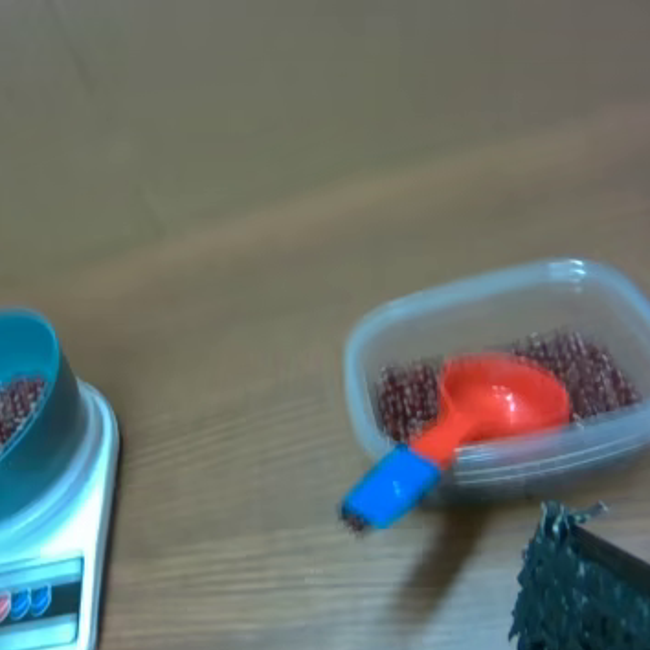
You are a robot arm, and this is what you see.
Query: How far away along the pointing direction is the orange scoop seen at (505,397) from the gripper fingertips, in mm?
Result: Something like 218 mm.
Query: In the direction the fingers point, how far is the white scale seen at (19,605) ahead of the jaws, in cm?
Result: Around 18.9 cm forward.
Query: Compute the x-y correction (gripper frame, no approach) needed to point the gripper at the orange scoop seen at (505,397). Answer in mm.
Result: It's 148 mm right and 104 mm down in the gripper's frame.
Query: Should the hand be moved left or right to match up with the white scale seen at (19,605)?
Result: Hmm, left.
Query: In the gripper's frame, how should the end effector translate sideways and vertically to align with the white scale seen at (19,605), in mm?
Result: Aligning the claw with the white scale seen at (19,605) in the gripper's own frame takes 138 mm left and 237 mm down.
